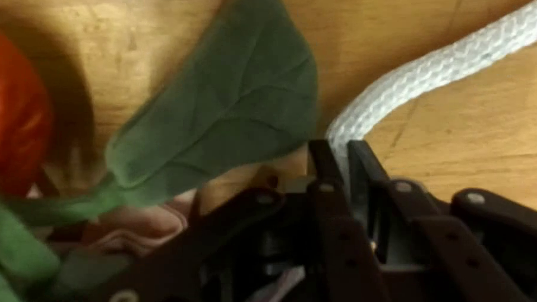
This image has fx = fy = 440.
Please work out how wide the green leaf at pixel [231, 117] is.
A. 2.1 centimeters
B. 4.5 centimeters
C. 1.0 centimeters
B.
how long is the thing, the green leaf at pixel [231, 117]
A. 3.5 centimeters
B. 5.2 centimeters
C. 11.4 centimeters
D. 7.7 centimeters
D.
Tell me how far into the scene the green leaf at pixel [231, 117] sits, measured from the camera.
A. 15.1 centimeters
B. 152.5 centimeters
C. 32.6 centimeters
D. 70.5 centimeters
A.
